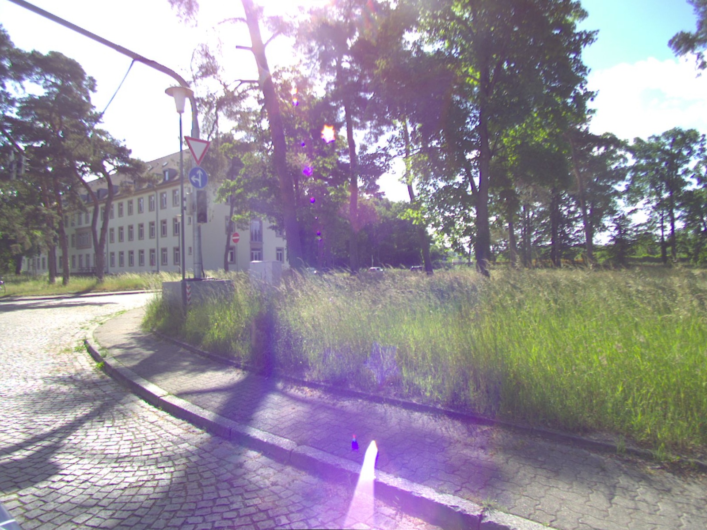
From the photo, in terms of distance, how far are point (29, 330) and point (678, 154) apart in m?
101

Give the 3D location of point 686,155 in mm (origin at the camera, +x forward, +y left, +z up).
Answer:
(83032, -58936, 18961)

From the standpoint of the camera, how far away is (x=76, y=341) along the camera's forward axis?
9112 mm

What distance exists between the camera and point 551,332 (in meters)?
4.40

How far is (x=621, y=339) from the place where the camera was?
167 inches

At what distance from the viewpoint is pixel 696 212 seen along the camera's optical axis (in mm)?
83749

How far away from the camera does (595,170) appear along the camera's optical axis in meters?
43.8

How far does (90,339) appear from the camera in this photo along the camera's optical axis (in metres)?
8.82

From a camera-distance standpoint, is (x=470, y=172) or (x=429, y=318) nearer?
(x=429, y=318)

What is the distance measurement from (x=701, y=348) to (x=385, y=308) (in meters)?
3.35

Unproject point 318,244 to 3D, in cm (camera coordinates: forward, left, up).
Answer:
(4765, 379, 210)

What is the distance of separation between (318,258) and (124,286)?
70.8 feet

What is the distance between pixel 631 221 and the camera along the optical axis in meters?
83.4

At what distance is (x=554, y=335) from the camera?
475 cm

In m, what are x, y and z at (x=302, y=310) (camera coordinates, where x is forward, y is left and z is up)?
(6.63, 0.77, -0.67)

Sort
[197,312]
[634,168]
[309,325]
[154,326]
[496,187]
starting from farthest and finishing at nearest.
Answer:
[634,168], [496,187], [154,326], [197,312], [309,325]

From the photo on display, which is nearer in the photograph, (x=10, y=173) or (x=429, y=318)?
(x=429, y=318)

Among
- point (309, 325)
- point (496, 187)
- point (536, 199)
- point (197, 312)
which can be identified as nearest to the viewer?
point (309, 325)

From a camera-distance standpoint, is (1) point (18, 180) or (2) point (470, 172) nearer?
(2) point (470, 172)

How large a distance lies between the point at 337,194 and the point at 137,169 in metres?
14.0

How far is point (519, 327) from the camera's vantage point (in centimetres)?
517

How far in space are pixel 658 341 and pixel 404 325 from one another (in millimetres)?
2653

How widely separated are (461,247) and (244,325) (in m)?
16.5
